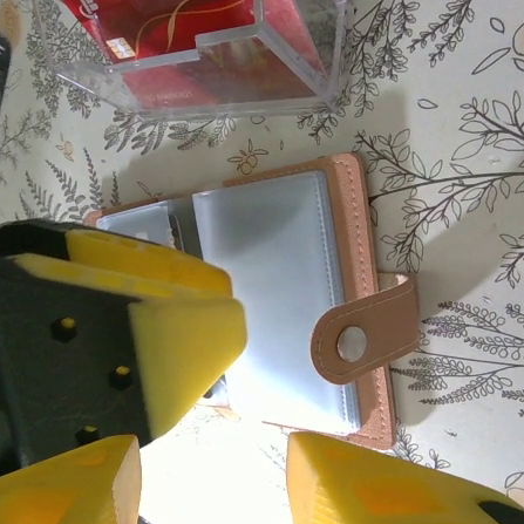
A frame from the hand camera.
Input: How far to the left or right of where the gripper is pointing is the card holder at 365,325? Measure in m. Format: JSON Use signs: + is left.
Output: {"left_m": -0.042}
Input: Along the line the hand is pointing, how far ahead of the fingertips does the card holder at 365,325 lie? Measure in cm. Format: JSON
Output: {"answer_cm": 3.8}
